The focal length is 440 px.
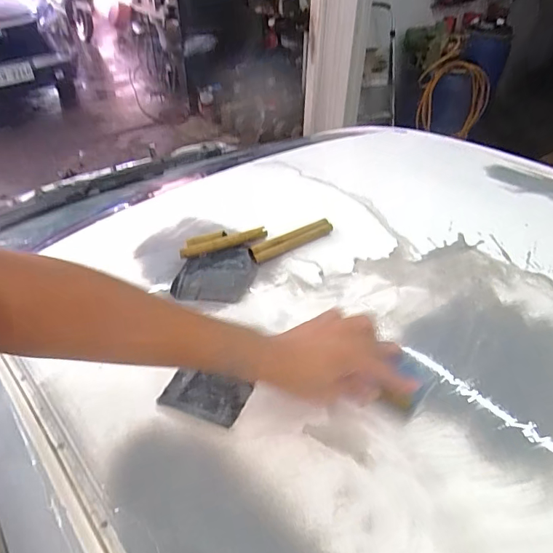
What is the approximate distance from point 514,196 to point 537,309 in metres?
0.30

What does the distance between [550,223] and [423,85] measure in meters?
2.26

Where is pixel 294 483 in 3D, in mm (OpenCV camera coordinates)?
(17, 192, 404)

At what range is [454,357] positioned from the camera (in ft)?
1.61

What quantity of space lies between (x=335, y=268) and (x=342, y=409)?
227 mm

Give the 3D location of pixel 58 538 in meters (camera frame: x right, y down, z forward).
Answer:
(-0.199, 0.239, 0.399)

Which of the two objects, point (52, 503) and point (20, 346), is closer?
point (20, 346)

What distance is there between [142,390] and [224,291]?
17.5 centimetres

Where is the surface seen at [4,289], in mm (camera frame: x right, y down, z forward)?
(-187, 9, 300)

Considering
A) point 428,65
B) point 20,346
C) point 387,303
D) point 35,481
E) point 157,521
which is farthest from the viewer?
point 428,65

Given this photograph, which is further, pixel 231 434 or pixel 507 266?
pixel 507 266

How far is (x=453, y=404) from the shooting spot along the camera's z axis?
45.1cm

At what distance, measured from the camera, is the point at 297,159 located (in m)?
1.03

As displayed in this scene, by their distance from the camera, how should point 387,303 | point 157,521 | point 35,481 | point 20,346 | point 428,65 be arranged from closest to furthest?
point 20,346, point 157,521, point 35,481, point 387,303, point 428,65

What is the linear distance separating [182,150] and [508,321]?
77.35 inches

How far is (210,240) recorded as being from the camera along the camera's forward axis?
26.16 inches

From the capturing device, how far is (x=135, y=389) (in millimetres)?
490

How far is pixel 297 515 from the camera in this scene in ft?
1.26

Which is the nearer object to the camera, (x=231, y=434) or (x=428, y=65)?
(x=231, y=434)

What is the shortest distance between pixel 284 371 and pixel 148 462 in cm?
16.7

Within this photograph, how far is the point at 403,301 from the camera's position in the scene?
0.57 metres

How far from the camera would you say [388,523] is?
1.224ft

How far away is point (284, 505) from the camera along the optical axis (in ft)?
1.28
